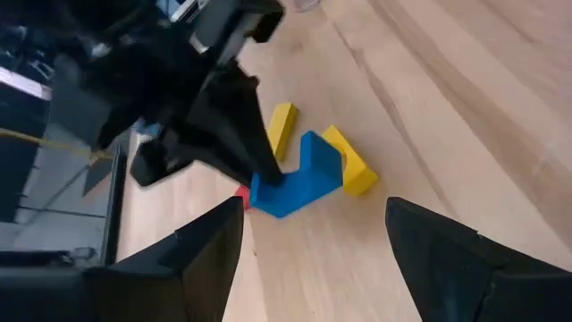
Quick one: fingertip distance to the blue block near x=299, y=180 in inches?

3.2 inches

